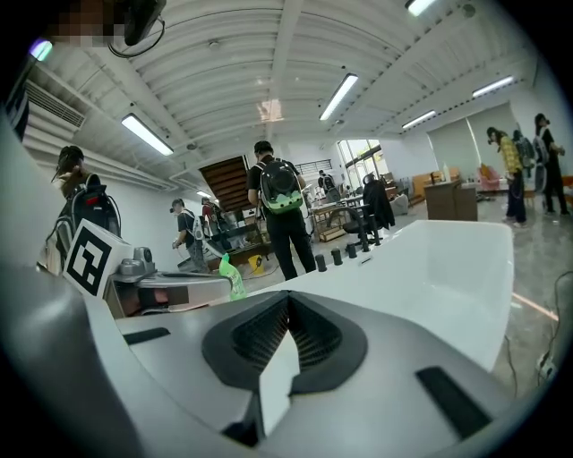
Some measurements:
- how much deeper in the frame is pixel (212,110) than pixel (334,283)
[meters] Digits only.
= 1.03
- how much deeper in the frame is pixel (173,197) than pixel (247,261)
[meters] Digits only.
= 0.46
- how much deeper in the frame is pixel (304,247) than pixel (228,290)
[meters] Digits only.
= 1.22
- Distance of pixel (218,121) from the lens? [meters] Digits only.
= 1.93
